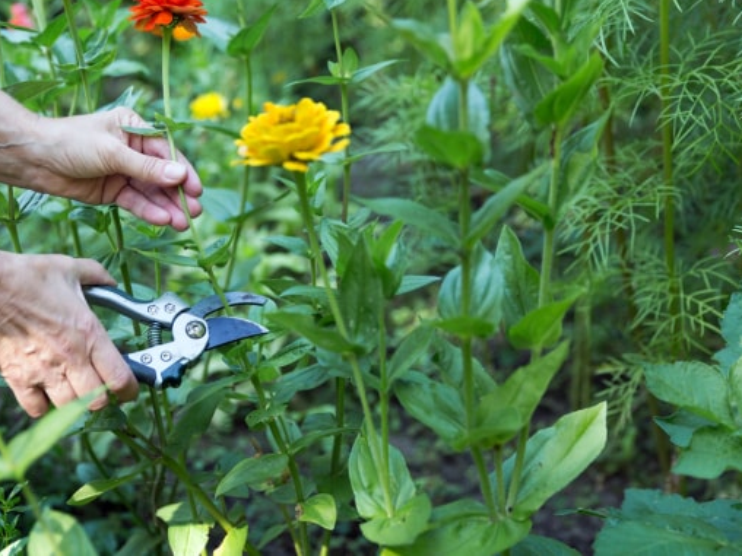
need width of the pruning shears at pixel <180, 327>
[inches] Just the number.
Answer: 2.7
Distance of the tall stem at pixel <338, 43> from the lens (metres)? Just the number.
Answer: 1.196
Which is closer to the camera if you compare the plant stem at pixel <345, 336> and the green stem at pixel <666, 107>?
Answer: plant stem
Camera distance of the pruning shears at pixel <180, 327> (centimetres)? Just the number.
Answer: 115.9
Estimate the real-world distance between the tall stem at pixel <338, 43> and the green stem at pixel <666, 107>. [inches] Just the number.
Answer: 12.4
